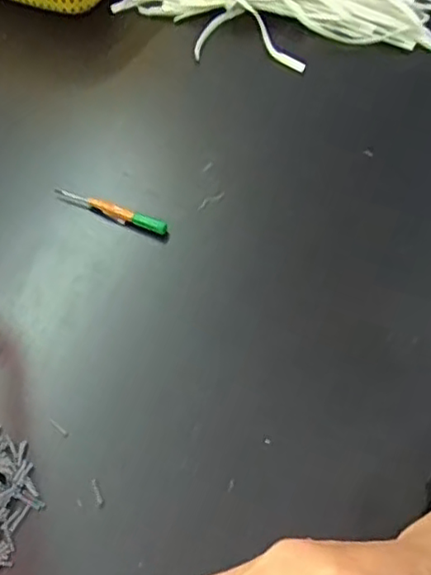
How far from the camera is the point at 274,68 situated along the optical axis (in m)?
0.649

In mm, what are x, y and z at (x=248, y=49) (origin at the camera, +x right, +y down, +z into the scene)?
(29, -224, 651)

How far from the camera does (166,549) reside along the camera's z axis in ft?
1.161

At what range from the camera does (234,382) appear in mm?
444

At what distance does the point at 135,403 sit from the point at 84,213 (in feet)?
0.554

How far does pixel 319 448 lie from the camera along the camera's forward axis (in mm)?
413

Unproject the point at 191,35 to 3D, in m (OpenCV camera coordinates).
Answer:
(-0.025, -0.244, 0.666)

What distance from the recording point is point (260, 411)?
43.2 cm

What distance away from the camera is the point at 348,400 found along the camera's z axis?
43.5 centimetres

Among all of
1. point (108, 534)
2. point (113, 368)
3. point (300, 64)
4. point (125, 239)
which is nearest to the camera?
point (108, 534)

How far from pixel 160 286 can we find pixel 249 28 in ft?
0.983

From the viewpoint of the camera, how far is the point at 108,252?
0.491 m

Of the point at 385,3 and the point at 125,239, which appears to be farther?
the point at 385,3

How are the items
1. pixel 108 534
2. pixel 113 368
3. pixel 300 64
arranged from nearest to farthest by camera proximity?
pixel 108 534 < pixel 113 368 < pixel 300 64

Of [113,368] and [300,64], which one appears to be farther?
[300,64]

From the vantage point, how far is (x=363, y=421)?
424 millimetres

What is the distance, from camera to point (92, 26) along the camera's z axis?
0.673 meters

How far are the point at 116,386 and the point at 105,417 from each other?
0.092ft

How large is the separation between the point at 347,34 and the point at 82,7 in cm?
25.7

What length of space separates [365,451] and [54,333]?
231 millimetres

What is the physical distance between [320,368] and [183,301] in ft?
0.368

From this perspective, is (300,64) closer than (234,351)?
No

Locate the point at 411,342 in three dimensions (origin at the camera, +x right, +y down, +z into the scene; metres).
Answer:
(0.135, 0.040, 0.449)
